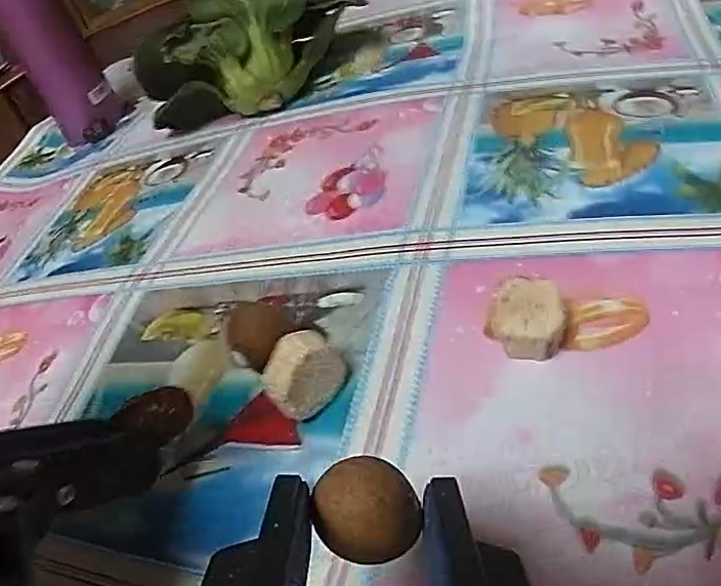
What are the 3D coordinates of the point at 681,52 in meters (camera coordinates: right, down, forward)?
(0.184, -0.141, 0.312)

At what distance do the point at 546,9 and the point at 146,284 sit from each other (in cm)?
31.7

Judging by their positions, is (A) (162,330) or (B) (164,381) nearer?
(B) (164,381)

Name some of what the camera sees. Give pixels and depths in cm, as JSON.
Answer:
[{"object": "small round brown fruit", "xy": [367, 510], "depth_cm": 10.9}, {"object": "chunks", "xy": [306, 372], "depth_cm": 19.3}]

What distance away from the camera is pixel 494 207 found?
0.25 meters

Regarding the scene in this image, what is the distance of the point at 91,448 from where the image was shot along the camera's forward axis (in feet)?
0.53

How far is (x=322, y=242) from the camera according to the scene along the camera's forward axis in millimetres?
273

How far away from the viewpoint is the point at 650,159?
0.25 meters

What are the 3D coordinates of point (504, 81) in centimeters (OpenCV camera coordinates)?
(8.2, -12.2, 34.1)

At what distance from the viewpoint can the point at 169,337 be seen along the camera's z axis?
0.26 metres

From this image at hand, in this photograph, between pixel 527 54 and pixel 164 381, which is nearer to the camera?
pixel 164 381

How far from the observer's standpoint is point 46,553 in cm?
19.1

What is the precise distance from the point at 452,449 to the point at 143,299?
0.17m

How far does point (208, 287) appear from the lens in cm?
27.6

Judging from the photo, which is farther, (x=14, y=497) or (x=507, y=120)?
(x=507, y=120)

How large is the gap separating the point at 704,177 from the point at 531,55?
0.17 meters

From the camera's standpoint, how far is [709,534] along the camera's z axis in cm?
13.1

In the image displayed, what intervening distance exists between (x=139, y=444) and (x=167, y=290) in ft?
0.40
